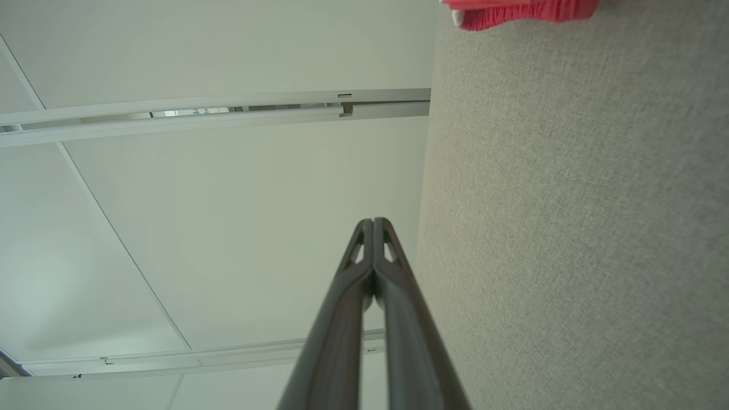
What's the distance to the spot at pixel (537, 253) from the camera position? 19.2 centimeters
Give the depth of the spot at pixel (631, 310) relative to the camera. 13.3 centimeters
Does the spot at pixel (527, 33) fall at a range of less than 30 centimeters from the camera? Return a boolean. true
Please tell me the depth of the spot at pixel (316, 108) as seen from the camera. 74.5 centimeters
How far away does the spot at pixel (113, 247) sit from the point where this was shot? 88.8 centimeters
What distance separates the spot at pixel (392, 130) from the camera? 79.0 centimeters
